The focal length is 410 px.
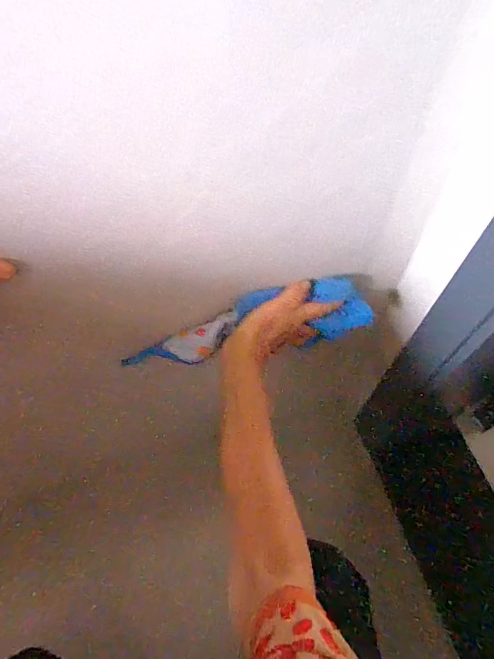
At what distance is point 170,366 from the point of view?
42.0 cm

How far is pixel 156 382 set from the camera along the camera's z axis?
16.05 inches

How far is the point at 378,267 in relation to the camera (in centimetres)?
49.9

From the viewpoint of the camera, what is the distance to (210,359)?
0.431m

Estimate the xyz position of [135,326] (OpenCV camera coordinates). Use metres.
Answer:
(-0.110, -0.003, 0.411)

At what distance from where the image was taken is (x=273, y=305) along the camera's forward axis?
0.413 metres

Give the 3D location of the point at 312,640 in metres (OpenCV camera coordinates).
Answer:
(0.042, 0.199, 0.263)

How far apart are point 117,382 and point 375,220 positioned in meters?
0.334

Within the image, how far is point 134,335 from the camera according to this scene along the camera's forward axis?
1.345ft

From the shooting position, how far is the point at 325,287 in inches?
17.33

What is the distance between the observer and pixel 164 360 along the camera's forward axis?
0.422 m

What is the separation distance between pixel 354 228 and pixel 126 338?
11.17 inches

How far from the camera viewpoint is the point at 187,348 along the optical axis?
1.424ft

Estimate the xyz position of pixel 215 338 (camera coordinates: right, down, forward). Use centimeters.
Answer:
(-3.3, 0.9, 44.0)
